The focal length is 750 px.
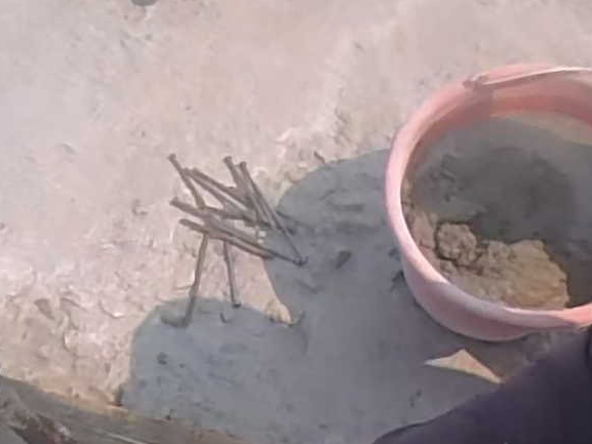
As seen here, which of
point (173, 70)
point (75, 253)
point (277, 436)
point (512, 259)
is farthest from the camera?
point (173, 70)

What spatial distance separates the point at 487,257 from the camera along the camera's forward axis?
57.7cm

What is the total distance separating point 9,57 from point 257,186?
359mm

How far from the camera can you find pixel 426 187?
25.35 inches

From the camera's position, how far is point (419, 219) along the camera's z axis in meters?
0.620

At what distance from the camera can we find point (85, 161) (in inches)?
31.70

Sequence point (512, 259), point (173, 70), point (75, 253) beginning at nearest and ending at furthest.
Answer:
point (512, 259) < point (75, 253) < point (173, 70)

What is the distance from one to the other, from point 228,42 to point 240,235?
0.260 m

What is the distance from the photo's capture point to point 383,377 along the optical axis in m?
0.672

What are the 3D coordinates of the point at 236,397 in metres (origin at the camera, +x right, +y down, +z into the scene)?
(-0.053, 0.156, 0.660)

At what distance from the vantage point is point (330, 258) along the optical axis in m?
0.731

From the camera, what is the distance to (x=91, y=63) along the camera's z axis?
889mm

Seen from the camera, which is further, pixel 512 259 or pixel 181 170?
pixel 181 170

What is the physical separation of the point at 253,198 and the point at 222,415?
0.756 feet

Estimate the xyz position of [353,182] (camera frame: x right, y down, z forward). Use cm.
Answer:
(6.1, -4.2, 79.1)

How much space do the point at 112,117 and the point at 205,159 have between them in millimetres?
128

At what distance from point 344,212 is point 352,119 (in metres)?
0.133

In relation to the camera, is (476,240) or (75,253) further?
(75,253)

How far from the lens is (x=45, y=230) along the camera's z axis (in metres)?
0.748

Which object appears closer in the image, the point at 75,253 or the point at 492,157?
the point at 492,157

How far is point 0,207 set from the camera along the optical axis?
75.7cm

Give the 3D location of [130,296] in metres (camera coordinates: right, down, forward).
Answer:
(-0.159, 0.072, 0.715)

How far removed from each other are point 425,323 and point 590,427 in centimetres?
33.1
